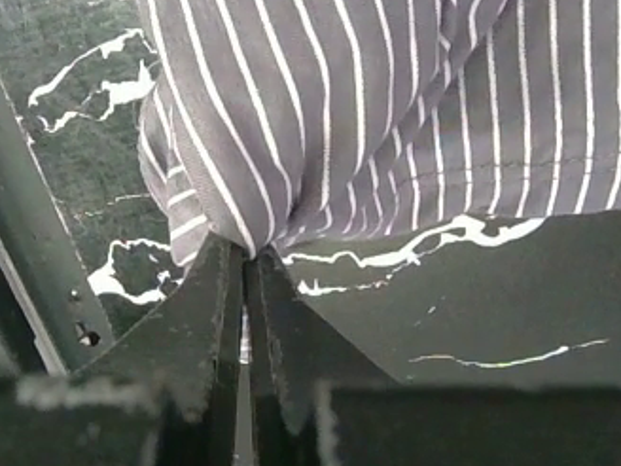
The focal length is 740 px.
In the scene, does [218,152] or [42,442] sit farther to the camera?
[218,152]

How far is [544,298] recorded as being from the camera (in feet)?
0.686

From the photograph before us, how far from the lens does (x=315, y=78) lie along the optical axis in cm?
14.2

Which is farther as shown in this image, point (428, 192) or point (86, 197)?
point (86, 197)

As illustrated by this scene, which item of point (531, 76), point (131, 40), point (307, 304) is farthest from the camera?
point (131, 40)

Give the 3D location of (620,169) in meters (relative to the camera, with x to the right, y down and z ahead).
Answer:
(0.071, -0.015, 0.175)

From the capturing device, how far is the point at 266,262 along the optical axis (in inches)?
4.98

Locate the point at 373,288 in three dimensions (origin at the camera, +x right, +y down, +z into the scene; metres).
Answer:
(0.018, 0.016, 0.217)

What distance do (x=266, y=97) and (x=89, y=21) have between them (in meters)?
0.075

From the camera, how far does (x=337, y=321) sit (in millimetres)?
99

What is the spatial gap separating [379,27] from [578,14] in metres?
0.049

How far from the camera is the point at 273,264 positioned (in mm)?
127

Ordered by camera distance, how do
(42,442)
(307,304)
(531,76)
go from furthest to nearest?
(531,76) > (307,304) > (42,442)

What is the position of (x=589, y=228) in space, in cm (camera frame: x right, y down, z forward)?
(7.1, -0.2, 19.6)

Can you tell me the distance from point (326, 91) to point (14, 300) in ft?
0.541

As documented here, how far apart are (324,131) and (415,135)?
37 millimetres

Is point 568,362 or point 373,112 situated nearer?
point 373,112

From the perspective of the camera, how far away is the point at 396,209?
0.620ft

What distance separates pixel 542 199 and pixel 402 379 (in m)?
0.114

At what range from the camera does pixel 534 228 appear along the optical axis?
198 millimetres

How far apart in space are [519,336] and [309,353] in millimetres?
142

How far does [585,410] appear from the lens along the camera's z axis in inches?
1.37

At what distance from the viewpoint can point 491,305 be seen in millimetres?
213
